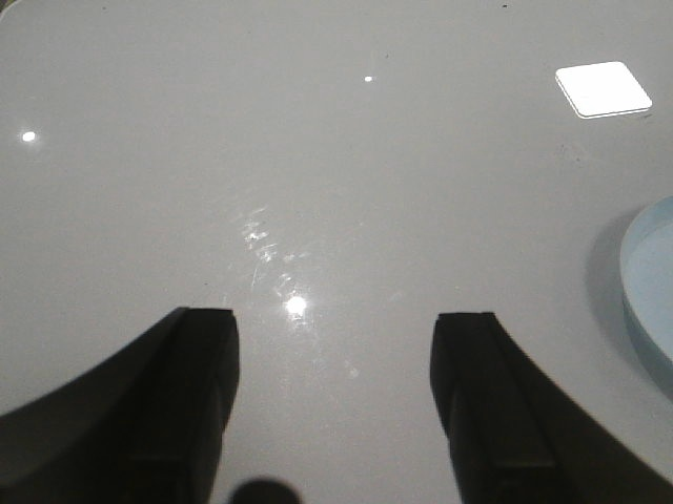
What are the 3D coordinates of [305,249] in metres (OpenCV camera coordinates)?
(-0.026, 0.017, 0.417)

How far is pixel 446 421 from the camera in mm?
101

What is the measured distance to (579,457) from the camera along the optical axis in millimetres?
72

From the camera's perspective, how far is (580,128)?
48.0 cm

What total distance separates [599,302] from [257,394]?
24.9 cm

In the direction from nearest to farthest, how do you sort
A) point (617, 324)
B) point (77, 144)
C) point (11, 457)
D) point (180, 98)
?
point (11, 457) < point (617, 324) < point (77, 144) < point (180, 98)

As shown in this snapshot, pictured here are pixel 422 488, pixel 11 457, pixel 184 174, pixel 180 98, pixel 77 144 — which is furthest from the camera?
pixel 180 98

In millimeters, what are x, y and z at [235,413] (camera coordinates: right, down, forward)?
(-67, 121, 340)

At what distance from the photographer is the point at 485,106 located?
0.509 meters

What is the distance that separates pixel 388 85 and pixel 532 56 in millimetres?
158

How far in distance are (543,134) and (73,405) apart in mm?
476

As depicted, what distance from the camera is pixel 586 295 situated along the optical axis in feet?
1.230

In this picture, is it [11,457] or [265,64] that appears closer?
[11,457]

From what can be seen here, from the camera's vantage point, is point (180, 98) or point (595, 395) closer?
point (595, 395)

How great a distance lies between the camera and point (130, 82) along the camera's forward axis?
0.572m

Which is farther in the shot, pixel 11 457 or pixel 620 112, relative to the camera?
pixel 620 112

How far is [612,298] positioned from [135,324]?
348mm

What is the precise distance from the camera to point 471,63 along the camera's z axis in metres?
0.552

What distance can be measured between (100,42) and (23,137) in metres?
0.167

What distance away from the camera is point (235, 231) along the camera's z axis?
0.433 m

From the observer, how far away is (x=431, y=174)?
18.03 inches

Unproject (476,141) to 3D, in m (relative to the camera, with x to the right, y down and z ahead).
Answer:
(0.129, -0.081, 0.480)

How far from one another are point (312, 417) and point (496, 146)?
290 mm
